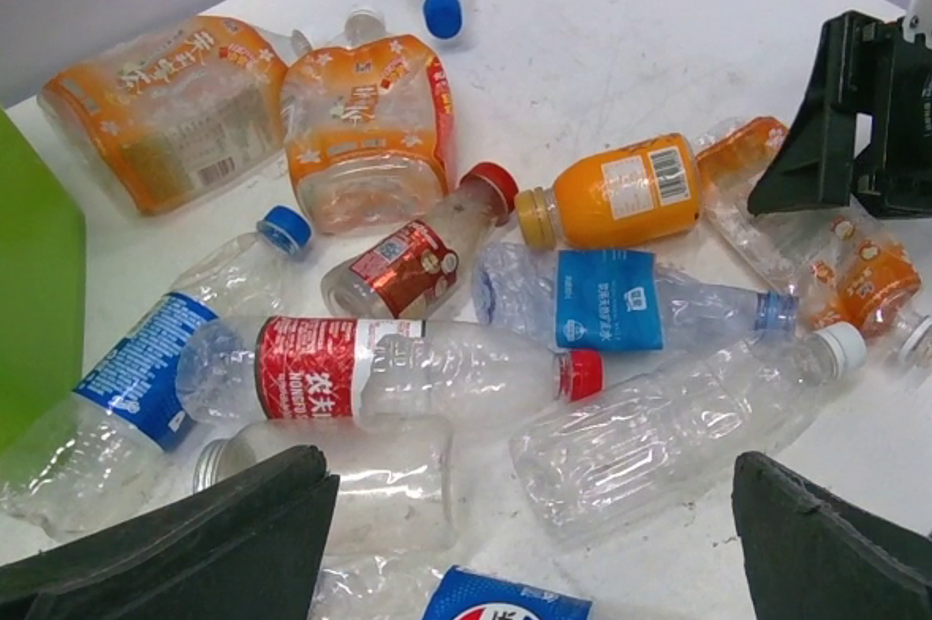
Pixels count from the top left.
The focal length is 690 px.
- Left or right of the claw is the stubby orange bottle seen at <622, 198>?
= right
- Along the gripper's axis, how far is the orange-label bottle seen at <171, 103> ahead of the jaws? Measure in metres. Digits only.
= 0.351
- Report the distance the stubby orange bottle seen at <622, 198> lies ahead of the fingertips along the gripper's heading. Measure in metres. Digits only.
= 0.281
- In which lateral direction, left or right, does the orange-label bottle seen at <171, 103> sit relative to the gripper?
= left
